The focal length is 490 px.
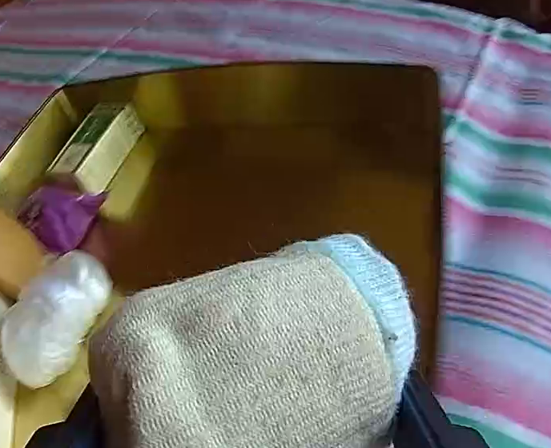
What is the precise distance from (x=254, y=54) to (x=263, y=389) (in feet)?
1.175

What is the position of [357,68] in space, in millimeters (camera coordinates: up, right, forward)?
(92, 49, 278)

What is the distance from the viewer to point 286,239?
0.272m

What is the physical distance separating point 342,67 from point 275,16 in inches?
7.57

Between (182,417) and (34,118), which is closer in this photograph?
(182,417)

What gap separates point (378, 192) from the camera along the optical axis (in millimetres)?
281

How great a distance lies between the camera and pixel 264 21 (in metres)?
0.436

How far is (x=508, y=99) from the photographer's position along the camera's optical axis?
1.051ft

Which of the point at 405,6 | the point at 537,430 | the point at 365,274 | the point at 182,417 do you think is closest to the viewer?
the point at 182,417

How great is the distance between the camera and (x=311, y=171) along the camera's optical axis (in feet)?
0.989

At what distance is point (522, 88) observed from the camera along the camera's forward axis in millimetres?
324

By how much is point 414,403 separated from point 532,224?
19.3 cm

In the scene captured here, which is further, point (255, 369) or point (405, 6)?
point (405, 6)

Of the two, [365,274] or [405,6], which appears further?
[405,6]

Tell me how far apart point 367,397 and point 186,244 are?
205 mm

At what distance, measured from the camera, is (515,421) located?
186 millimetres

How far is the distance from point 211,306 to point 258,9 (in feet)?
1.394

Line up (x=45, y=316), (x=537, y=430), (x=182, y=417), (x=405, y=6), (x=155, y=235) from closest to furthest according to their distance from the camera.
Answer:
(x=182, y=417) < (x=537, y=430) < (x=45, y=316) < (x=155, y=235) < (x=405, y=6)

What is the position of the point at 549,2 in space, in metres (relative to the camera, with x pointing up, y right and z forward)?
(0.205, 0.252, 0.367)

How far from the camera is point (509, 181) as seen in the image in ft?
0.898

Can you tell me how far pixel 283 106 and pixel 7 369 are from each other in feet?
0.765

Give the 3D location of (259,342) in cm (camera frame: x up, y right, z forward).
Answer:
(-2.3, -0.3, 9.4)

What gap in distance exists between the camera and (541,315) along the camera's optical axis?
0.215 m
